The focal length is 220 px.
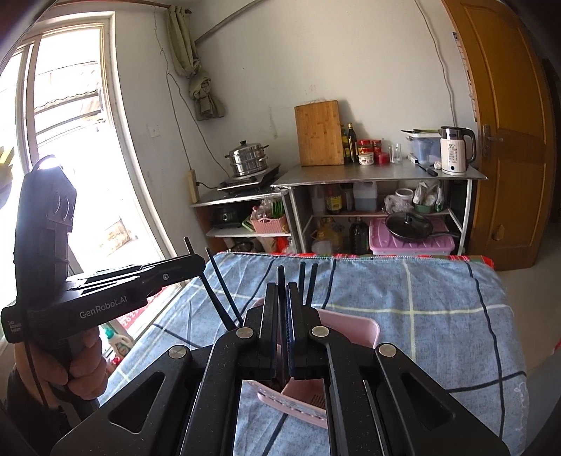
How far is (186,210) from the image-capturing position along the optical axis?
4.591ft

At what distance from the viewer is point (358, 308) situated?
36.5cm

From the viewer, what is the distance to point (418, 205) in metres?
1.158

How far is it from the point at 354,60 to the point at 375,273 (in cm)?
137.3

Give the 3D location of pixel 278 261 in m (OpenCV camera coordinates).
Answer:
(-0.001, 0.065, 0.550)

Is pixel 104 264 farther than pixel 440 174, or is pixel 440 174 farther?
pixel 104 264

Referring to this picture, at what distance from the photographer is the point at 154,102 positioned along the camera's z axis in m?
1.044

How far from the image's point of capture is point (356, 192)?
4.398 ft

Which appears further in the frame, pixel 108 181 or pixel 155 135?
pixel 108 181

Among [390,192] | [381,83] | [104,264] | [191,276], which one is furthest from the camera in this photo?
[104,264]

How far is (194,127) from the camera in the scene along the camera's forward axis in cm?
138.5

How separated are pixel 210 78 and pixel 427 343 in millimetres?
1980

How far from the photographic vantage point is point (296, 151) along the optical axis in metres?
1.480

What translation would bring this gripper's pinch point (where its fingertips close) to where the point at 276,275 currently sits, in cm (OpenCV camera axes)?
(-0.8, 5.9, 38.0)

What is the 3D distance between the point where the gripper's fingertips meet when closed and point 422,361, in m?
0.278

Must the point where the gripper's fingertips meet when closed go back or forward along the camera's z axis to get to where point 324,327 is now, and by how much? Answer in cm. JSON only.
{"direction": "back", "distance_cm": 4.9}

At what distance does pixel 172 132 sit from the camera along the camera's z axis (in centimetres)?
122.5

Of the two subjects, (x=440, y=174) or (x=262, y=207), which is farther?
(x=262, y=207)

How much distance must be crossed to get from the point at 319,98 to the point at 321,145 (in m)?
0.343

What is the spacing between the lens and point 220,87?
137.9 centimetres

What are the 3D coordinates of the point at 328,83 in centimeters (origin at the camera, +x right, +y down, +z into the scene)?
(32.8, -100.8, 114.6)

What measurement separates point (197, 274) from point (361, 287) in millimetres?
340

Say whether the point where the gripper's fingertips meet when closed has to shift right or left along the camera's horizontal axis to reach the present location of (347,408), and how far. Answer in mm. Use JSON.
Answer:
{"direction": "right", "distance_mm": 17}

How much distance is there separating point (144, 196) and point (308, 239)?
1107 mm

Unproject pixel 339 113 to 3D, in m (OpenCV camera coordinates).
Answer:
(0.403, -0.811, 1.229)

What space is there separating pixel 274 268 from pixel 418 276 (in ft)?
1.111

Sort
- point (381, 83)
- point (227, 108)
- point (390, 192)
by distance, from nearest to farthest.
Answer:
point (381, 83)
point (390, 192)
point (227, 108)
